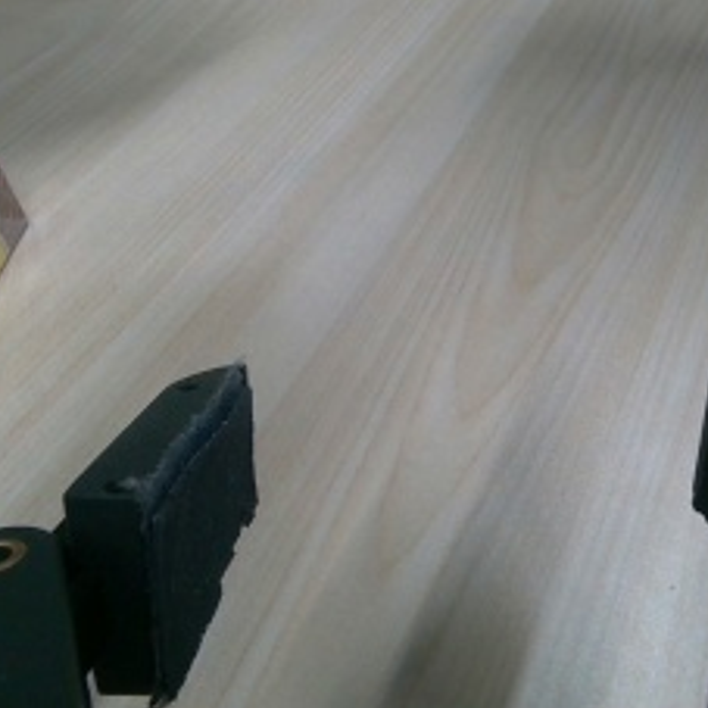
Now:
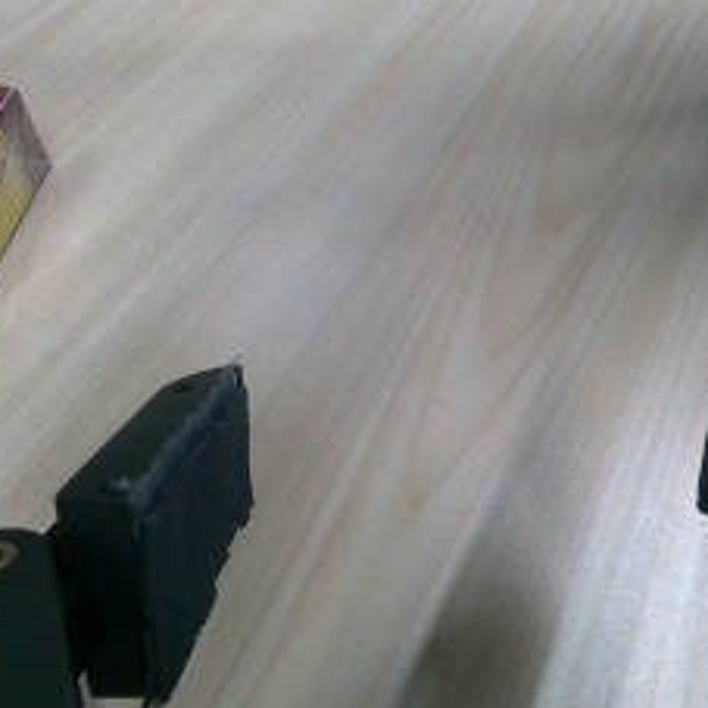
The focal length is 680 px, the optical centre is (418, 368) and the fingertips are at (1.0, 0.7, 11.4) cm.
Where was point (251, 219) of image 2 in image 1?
[226, 277]
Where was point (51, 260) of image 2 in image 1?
[26, 321]
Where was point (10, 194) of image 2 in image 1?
out of view
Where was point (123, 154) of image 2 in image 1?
[101, 211]
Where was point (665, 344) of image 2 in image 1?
[647, 379]
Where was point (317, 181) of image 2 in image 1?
[294, 237]
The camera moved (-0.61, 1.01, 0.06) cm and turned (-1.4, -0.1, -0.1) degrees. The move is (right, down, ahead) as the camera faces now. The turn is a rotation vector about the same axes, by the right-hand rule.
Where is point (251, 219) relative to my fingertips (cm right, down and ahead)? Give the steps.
In image 1: (226, 277)
Lens distortion: small
Corrected for the turn = (226, 277) rotated by (1.4, 0.1, 0.1) degrees = (227, 260)
Shift in y = 260 - 219 = 41 px
Pixels from centre = 260 - 368 = -108 px
Depth = (focal length * move down - pixels from centre * move ahead) / shift = (680 * 1.01 - (-108) * 0.06) / 41 = (686.8 - (-6.48)) / 41 = 693.28 / 41 = 16.9 cm
Right of the camera = (x - centre x) * depth / focal length = (251 - 418) * 16.9 / 680 = -4.2 cm
Down from the camera = (y - centre y) * depth / focal length = (219 - 368) * 16.9 / 680 = -3.7 cm
Offset = (right, down, depth) - fingertips = (-4.2, -3.7, 16.9) - (1.0, 0.7, 11.4) = (-5.2, -4.4, 5.5) cm
Is that point where the fingertips would close? no
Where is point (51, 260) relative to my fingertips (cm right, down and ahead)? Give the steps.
In image 1: (26, 321)
Lens distortion: small
Corrected for the turn = (26, 321) rotated by (1.4, 0.1, 0.1) degrees = (27, 304)
Shift in y = 304 - 260 = 44 px
Pixels from centre = 304 - 368 = -64 px
Depth = (focal length * move down - pixels from centre * move ahead) / shift = (680 * 1.01 - (-64) * 0.06) / 44 = (686.8 - (-3.84)) / 44 = 690.64 / 44 = 15.7 cm
Right of the camera = (x - centre x) * depth / focal length = (51 - 418) * 15.7 / 680 = -8.5 cm
Down from the camera = (y - centre y) * depth / focal length = (260 - 368) * 15.7 / 680 = -2.5 cm
Offset = (right, down, depth) - fingertips = (-8.5, -2.5, 15.7) - (1.0, 0.7, 11.4) = (-9.5, -3.2, 4.3) cm
Is that point where the fingertips would close? no
